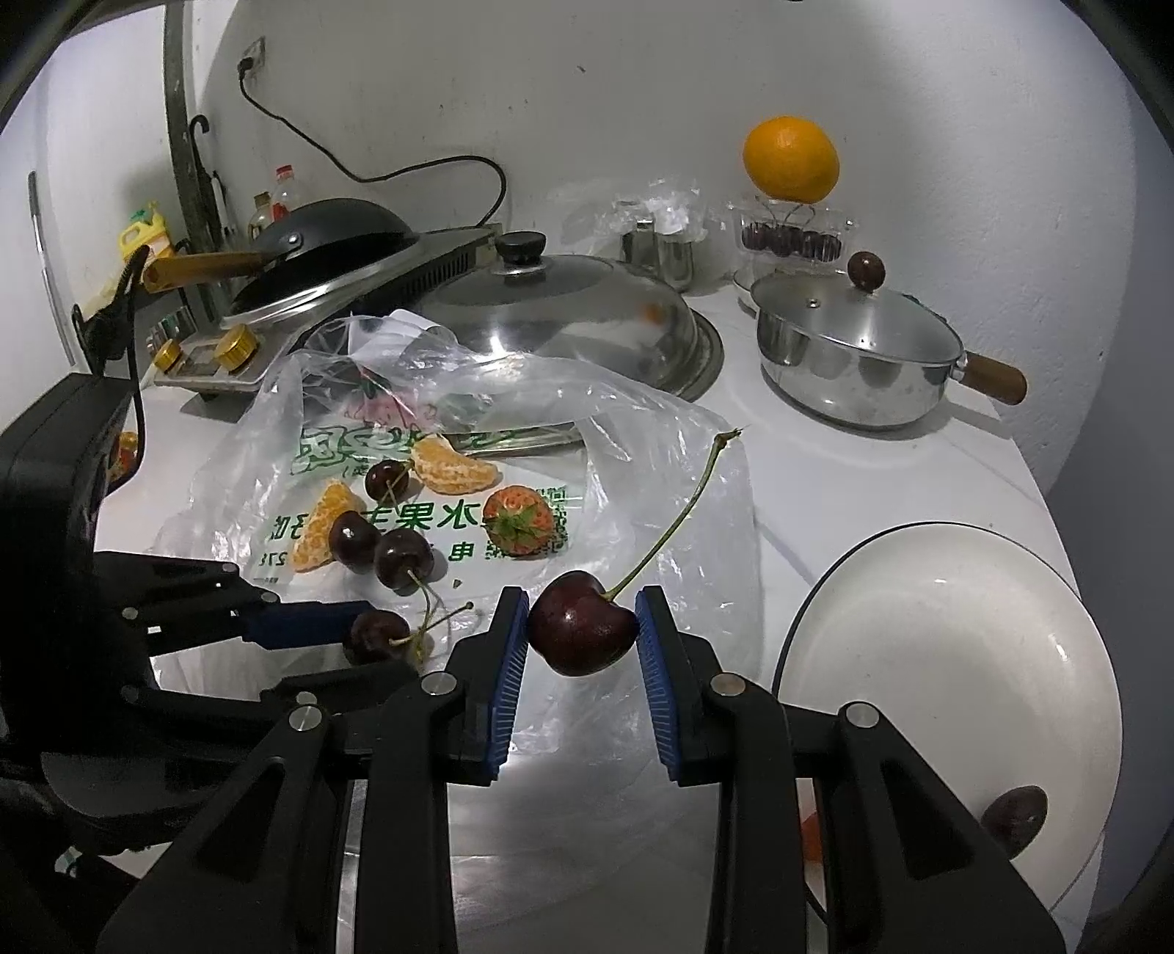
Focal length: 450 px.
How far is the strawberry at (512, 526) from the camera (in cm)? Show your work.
Real size ≈ 3.2 cm
Edges: (490, 538), (552, 507)
Size in the image = sqrt((552 - 490)^2 + (538 - 507)^2) = 69 px
Distance = focal length * real size / size in the image = 450 * 3.2 / 69 = 20.9 cm
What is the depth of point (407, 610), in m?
0.19
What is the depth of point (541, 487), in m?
0.25
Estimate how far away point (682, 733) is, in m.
0.07
